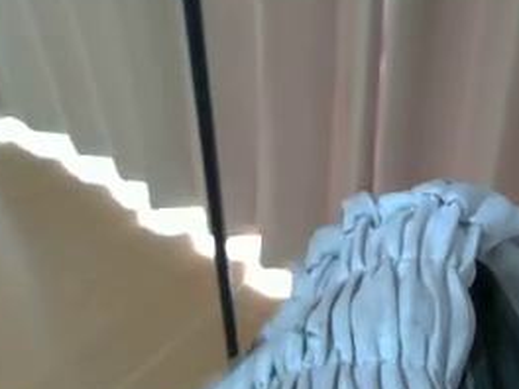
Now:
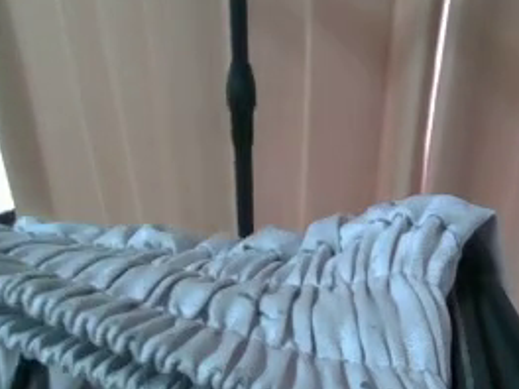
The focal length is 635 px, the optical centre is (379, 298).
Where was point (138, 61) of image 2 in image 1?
out of view
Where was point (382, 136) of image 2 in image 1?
out of view
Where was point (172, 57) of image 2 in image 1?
out of view
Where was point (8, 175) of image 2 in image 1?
out of view
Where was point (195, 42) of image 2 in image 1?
out of view
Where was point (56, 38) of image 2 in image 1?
out of view
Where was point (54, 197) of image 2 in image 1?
out of view
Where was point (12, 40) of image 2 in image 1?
out of view
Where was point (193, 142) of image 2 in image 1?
out of view
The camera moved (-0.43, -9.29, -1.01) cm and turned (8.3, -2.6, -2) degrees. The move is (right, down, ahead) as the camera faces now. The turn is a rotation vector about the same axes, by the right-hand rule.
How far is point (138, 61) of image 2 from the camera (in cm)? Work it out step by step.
In image 1: out of view, so can't triangulate
Depth ~ 120.4 cm
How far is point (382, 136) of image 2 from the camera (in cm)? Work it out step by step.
In image 1: out of view, so can't triangulate
Depth ~ 96.4 cm
